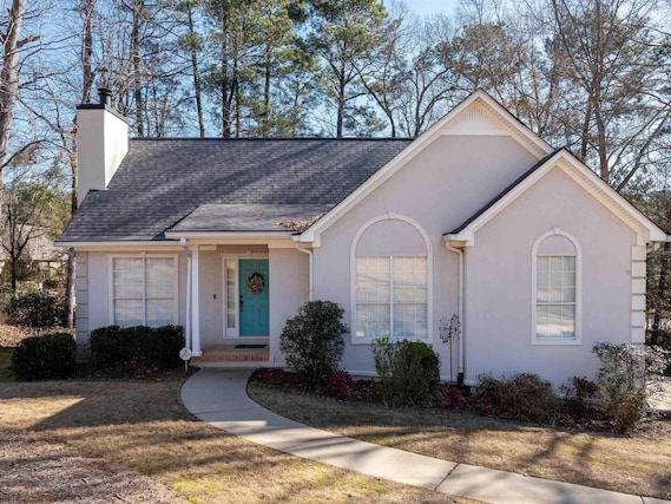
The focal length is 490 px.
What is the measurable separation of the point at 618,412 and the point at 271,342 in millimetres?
6575

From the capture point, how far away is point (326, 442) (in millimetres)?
6567

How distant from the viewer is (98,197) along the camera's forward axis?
12.7 m

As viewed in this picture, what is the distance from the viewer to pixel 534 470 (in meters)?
5.90

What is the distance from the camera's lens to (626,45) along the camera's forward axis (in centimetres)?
1784

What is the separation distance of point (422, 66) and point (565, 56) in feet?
29.9

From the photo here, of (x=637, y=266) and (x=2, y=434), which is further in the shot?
(x=637, y=266)

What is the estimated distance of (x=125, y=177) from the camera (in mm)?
13580

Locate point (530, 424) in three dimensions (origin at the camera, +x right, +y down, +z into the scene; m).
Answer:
(3.13, 2.77, 7.88)

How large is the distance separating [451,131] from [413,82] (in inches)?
744

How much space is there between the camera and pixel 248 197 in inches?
501

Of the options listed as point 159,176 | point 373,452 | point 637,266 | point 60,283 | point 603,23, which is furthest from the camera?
point 60,283

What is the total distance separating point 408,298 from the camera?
9883mm

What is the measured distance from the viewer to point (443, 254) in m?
9.78

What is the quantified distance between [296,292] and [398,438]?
14.8 ft

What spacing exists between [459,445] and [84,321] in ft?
29.7

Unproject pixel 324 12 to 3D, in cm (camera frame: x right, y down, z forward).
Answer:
(-57, -1291, 2666)

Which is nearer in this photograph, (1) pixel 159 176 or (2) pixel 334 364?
(2) pixel 334 364

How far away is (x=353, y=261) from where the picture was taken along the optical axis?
9.79 metres

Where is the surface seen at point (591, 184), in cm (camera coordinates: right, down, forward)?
(472, -124, 900)

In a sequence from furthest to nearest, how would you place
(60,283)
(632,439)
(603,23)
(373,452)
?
1. (60,283)
2. (603,23)
3. (632,439)
4. (373,452)

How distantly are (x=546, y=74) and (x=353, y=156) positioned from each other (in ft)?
40.7

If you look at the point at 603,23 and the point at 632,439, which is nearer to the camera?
the point at 632,439
